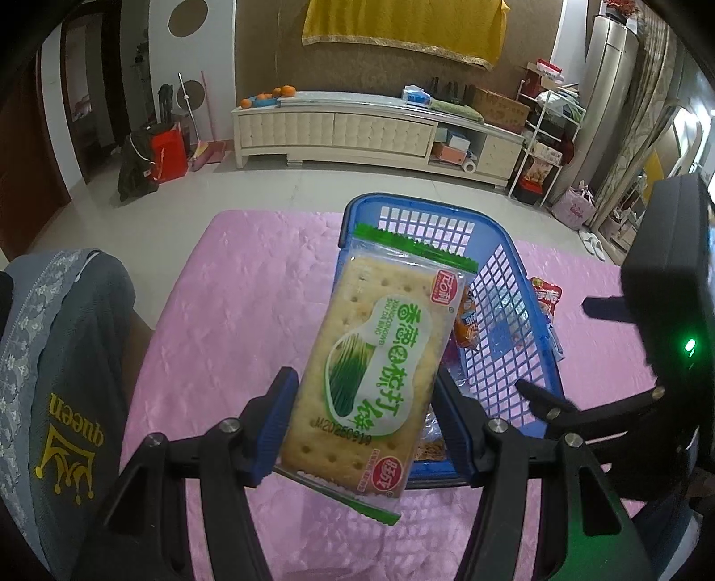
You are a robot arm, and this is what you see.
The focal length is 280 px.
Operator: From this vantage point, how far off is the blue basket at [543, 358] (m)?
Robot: Around 0.176 meters.
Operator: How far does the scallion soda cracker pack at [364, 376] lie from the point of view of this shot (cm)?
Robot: Its depth is about 10.7 centimeters.
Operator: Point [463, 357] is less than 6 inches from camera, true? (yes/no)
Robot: no
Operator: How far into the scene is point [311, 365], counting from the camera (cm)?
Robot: Close to 11.0 centimeters.
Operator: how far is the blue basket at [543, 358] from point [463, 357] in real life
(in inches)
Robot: Roughly 4.5 inches in a straight line.
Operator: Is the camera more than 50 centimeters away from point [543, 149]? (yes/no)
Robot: yes
